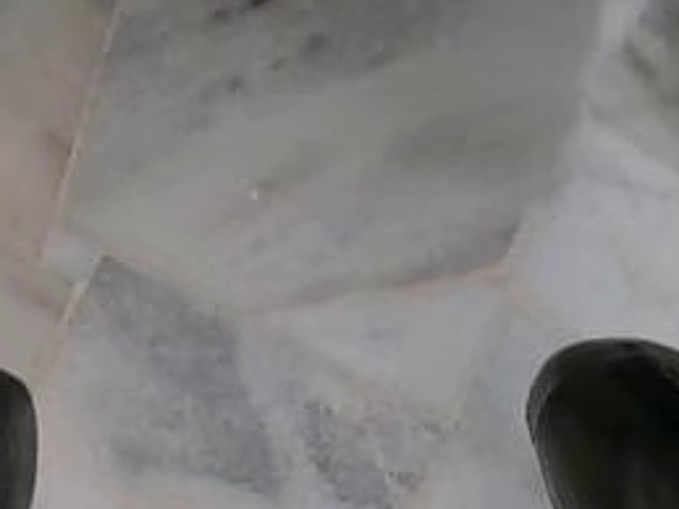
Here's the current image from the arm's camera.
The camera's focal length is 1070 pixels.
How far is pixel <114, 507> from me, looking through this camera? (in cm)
About 71cm.
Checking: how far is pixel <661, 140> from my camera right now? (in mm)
About 695mm.
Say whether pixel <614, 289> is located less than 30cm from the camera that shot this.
No.
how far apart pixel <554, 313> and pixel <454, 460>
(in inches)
About 4in.
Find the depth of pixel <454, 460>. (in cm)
About 68cm.
